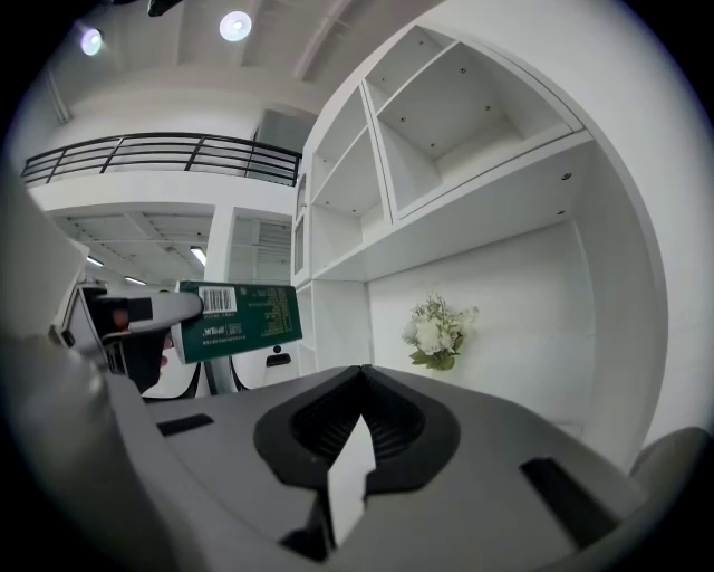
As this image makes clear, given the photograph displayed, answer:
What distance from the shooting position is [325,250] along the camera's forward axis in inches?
25.06

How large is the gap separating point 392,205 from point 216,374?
2042 mm

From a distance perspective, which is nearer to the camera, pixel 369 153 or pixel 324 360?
pixel 369 153

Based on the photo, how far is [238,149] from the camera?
1819mm

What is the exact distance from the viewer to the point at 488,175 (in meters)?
0.141

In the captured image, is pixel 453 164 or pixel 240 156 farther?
pixel 240 156

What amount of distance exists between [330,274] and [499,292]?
1.513ft

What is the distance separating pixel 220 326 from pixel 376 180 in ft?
1.963

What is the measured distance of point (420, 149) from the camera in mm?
393

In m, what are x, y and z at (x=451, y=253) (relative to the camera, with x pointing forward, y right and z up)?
(0.394, 0.230, 0.079)

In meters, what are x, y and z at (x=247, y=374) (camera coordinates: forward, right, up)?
(0.862, -0.705, -0.564)

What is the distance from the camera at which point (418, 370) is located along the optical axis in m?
0.490

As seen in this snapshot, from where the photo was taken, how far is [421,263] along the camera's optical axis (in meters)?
0.479

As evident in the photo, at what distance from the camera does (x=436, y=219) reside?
22.7 centimetres

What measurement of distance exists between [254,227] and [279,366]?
7.024ft

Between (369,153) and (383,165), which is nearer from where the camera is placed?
(383,165)

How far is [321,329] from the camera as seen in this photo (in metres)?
0.577

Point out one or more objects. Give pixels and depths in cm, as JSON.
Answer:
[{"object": "pack", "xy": [238, 320], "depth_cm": 16.6}]
